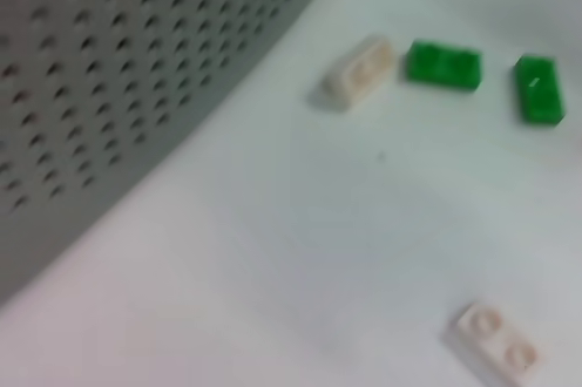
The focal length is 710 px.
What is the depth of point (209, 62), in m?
0.237
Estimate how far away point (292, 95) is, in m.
0.295
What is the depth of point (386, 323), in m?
0.254
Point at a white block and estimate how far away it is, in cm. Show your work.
Location: (482, 326)
Endpoints: (485, 359), (515, 328)
Apparent size = √((515 − 485)² + (359 − 328)²) = 43 px
Real size ≈ 1.5 cm
Distance from the camera = focal length × real size / apparent size = 710 × 1.5 / 43 = 24.8 cm
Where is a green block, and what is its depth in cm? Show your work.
Location: (435, 63)
Endpoints: (407, 59), (480, 71)
Apparent size = √((480 − 407)² + (71 − 59)²) = 74 px
Real size ≈ 3.2 cm
Distance from the camera = focal length × real size / apparent size = 710 × 3.2 / 74 = 30.7 cm
